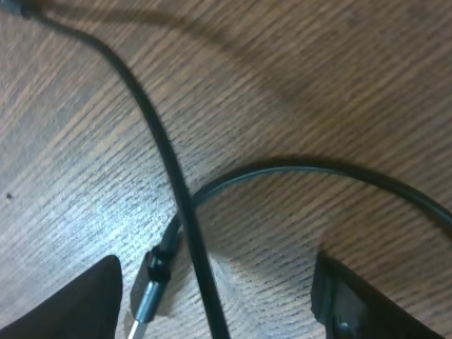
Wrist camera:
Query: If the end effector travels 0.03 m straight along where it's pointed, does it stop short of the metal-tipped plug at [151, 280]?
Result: No
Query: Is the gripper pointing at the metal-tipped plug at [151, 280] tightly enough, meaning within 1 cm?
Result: No
